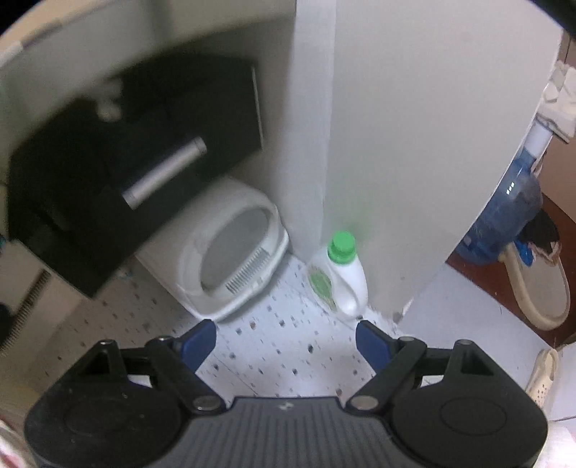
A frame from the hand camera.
Taking depth into account, the surface at 368,194 and the white litter box at 234,252 are 0.330 m apart.
From the surface at 231,62 to the surface at 260,226 it is 0.380 m.
In the comparison between the surface at 324,109 and the white litter box at 234,252, the closer to the camera is the surface at 324,109.
Measured from the camera, the surface at 98,328 is 0.707 m away.
Compared with the surface at 368,194, the surface at 260,226 is farther from the lens by 0.177 m.
Between the surface at 395,373 and the surface at 231,62, the one that comes first in depth is the surface at 395,373.
